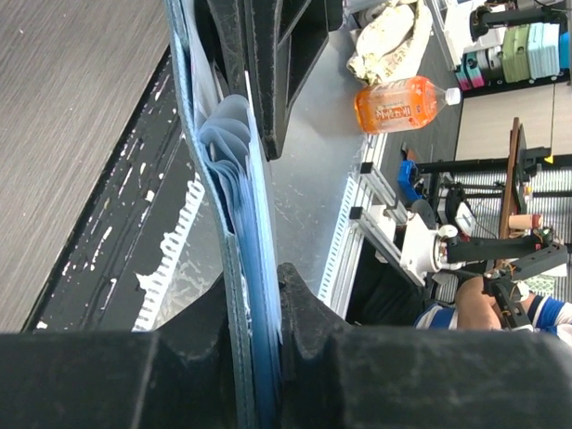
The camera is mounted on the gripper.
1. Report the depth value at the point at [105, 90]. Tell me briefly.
The point at [105, 90] appears at a camera distance of 42 cm.
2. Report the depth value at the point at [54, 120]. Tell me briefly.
The point at [54, 120] appears at a camera distance of 38 cm.
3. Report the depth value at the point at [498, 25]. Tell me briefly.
The point at [498, 25] appears at a camera distance of 132 cm.
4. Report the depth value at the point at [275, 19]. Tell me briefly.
The point at [275, 19] appears at a camera distance of 13 cm.
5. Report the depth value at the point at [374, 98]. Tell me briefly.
The point at [374, 98] appears at a camera distance of 86 cm.
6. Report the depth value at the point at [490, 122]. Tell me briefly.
The point at [490, 122] appears at a camera distance of 492 cm.
